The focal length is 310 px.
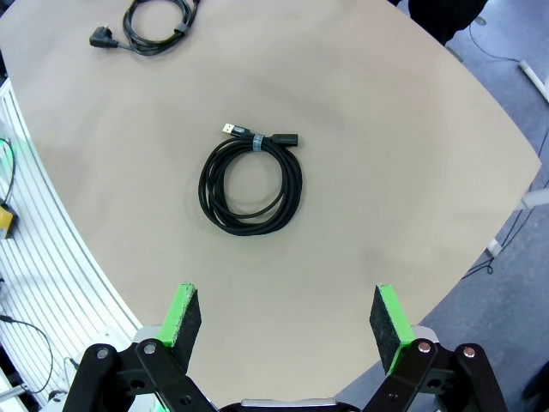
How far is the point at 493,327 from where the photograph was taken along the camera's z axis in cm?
114.9

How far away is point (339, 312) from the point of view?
1.198 ft

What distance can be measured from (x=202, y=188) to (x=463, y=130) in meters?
0.360

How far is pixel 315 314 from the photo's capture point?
0.367 meters

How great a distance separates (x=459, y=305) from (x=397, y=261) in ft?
3.641

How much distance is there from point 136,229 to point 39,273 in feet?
1.340

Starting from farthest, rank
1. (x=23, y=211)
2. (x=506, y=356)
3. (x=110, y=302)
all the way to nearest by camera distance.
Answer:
(x=506, y=356)
(x=23, y=211)
(x=110, y=302)

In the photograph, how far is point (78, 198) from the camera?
0.407 m

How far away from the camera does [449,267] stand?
1.174ft

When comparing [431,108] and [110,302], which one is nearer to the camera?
[431,108]

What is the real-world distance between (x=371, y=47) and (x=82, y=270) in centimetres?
66.2

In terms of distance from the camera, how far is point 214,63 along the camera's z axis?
1.336 ft

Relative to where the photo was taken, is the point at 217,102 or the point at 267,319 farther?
the point at 217,102

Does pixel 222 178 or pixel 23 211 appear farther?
pixel 23 211

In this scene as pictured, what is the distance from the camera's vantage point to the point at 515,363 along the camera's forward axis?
1112mm

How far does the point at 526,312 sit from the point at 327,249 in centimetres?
147.7

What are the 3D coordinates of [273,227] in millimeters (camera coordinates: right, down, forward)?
(-4, 16, 363)

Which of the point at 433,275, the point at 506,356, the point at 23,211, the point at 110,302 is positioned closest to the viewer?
the point at 433,275

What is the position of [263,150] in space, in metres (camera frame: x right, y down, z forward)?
(-0.015, -0.077, 0.377)

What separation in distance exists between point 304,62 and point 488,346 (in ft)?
4.881

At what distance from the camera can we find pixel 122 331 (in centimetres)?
53.0

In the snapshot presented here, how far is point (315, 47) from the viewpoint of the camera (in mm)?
398

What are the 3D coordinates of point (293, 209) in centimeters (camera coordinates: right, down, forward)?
(2.1, -0.6, 36.7)
